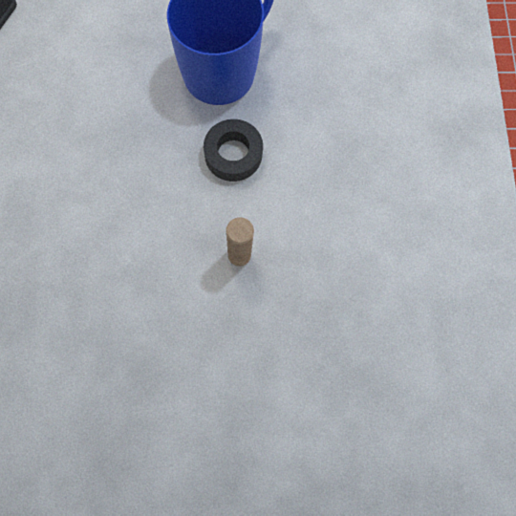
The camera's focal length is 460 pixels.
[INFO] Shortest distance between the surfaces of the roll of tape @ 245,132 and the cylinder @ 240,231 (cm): 6.6 cm
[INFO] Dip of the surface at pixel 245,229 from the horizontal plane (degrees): 0°
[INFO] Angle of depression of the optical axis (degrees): 76°
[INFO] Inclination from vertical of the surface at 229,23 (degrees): 5°
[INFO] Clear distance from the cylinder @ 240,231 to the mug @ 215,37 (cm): 14.8 cm
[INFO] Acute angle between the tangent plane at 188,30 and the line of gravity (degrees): 4°
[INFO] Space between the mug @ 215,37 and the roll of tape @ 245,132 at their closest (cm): 2.7 cm
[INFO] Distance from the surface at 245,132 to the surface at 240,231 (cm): 13.7 cm
